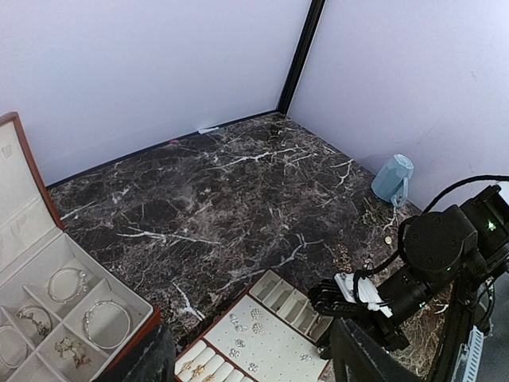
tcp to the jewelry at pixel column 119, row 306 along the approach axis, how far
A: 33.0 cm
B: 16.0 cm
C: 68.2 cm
B
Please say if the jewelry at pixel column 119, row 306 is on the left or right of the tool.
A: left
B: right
A
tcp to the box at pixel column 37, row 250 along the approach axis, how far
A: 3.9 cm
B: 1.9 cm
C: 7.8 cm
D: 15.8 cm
D
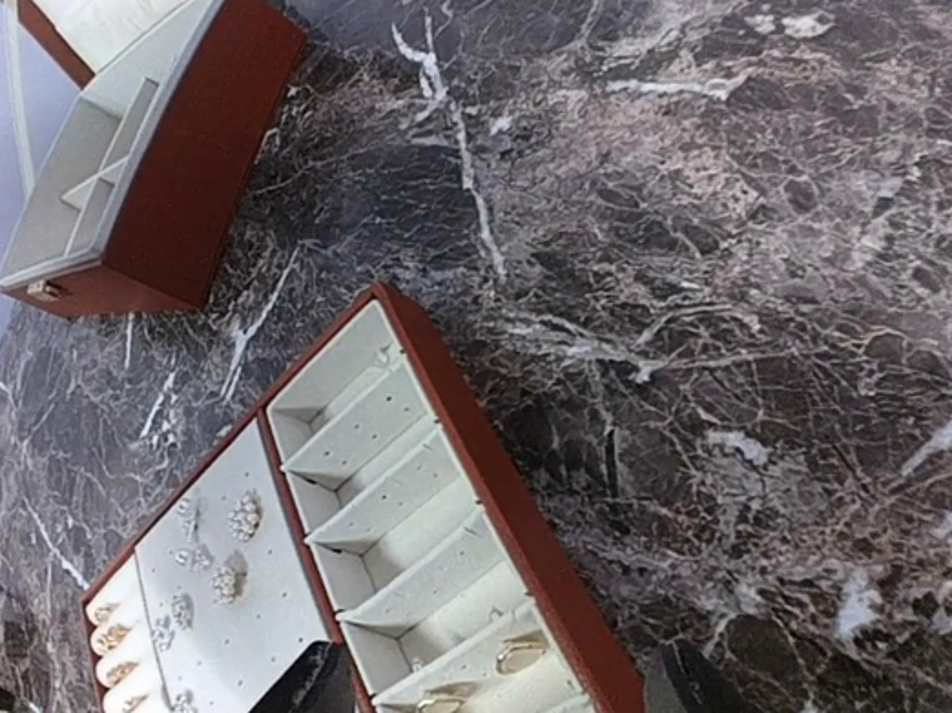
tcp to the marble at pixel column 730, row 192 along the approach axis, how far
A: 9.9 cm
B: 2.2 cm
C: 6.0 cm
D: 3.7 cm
A
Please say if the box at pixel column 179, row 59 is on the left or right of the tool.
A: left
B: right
A
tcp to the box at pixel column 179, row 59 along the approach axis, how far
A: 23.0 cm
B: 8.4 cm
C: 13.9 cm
A
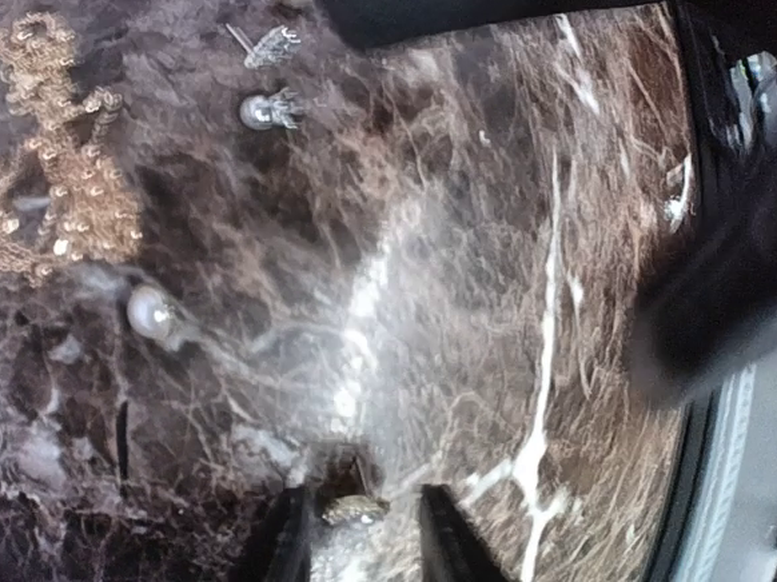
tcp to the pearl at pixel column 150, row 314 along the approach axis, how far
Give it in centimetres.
0.6 cm
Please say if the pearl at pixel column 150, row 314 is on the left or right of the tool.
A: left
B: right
A
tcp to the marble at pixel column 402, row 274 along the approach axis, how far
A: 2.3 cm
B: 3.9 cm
B
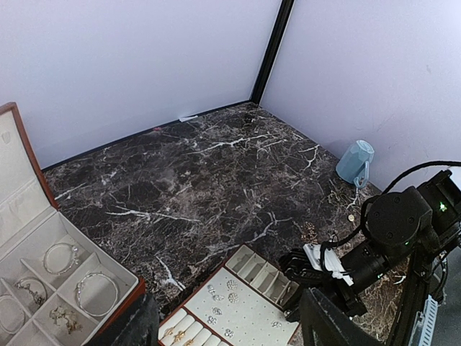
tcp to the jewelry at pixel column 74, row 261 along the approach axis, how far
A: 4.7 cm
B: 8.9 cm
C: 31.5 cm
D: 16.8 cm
D
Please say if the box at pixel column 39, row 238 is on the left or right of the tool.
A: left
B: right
A
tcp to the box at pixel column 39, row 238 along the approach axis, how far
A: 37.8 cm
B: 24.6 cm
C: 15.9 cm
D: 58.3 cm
C
